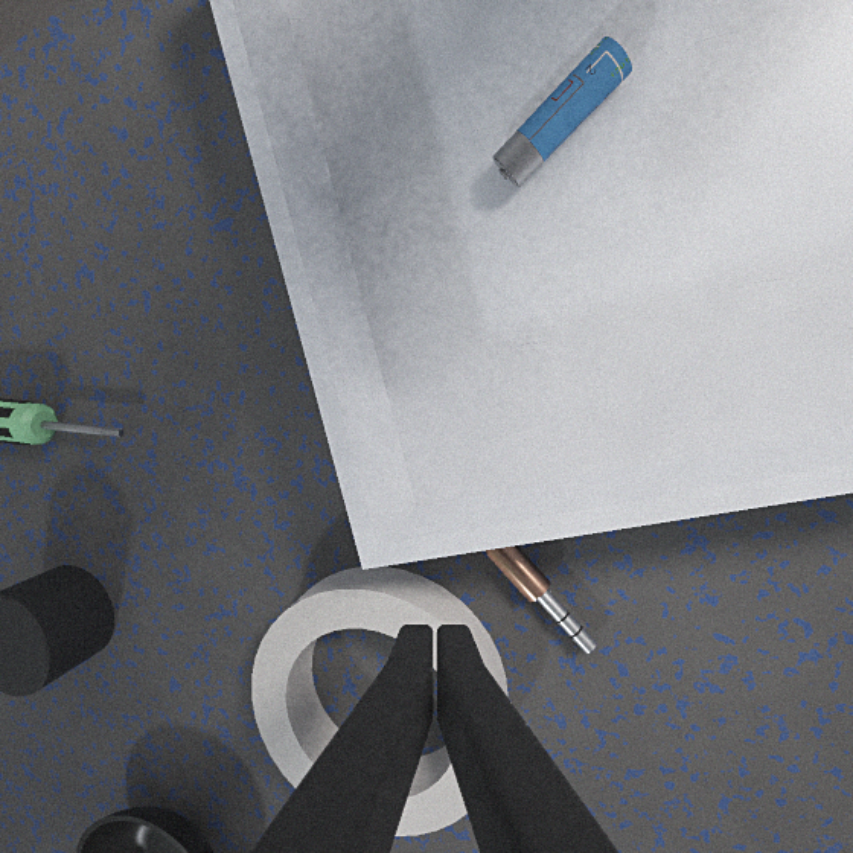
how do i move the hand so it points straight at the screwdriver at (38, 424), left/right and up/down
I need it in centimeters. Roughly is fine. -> 19 centimeters to the left, 6 centimeters up.
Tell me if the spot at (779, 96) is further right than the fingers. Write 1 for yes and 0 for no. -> 1
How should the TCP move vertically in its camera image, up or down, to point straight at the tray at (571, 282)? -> Up.
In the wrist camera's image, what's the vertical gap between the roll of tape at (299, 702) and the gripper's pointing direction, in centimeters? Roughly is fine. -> 7 centimeters down.
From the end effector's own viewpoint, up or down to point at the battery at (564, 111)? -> Up.
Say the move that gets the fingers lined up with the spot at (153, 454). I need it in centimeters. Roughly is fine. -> 14 centimeters to the left, 4 centimeters up.
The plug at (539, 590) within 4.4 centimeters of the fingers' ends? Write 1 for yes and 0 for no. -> 0
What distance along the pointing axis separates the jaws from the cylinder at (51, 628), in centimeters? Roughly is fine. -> Roughly 11 centimeters.
